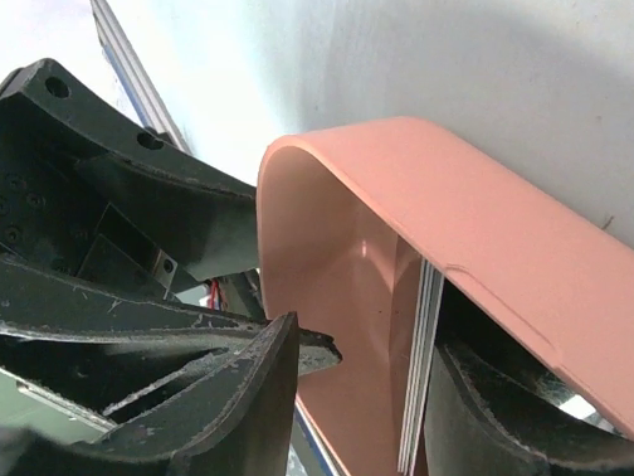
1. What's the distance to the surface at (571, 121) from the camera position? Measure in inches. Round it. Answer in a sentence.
The surface at (571, 121) has a depth from the camera of 4 inches.
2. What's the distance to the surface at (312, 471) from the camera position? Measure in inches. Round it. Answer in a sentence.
The surface at (312, 471) has a depth from the camera of 16 inches.
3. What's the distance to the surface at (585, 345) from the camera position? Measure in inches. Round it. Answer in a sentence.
The surface at (585, 345) has a depth from the camera of 3 inches.
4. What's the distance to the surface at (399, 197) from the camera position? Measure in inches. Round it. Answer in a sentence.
The surface at (399, 197) has a depth from the camera of 4 inches.
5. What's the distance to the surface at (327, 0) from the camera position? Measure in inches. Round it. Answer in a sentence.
The surface at (327, 0) has a depth from the camera of 7 inches.
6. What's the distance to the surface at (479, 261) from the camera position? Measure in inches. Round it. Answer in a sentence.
The surface at (479, 261) has a depth from the camera of 4 inches.
